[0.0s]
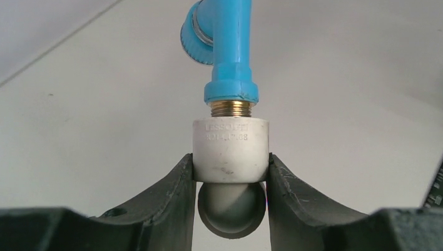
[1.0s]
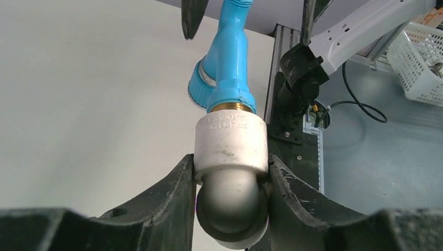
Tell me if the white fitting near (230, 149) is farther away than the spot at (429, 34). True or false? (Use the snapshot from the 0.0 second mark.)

false

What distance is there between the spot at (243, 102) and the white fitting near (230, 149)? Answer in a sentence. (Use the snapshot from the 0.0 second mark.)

That's roughly 0.024 meters.

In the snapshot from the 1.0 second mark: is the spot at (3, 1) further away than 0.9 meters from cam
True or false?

false

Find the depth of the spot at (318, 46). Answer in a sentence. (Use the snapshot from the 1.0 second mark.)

I'd say 0.471 meters.

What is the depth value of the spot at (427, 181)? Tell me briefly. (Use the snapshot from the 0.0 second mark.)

About 0.355 meters from the camera.

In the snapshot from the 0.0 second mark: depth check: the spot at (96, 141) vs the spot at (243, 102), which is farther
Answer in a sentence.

The spot at (96, 141) is the farther one.

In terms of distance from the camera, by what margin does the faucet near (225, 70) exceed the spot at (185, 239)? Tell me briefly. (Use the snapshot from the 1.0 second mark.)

Estimated 0.058 meters.

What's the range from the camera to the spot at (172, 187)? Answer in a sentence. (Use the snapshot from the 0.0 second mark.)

I'd say 0.097 meters.

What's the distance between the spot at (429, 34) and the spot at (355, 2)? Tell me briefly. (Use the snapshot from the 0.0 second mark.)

Around 0.157 meters.

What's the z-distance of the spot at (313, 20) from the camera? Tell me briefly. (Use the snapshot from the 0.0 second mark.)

Roughly 0.541 meters.

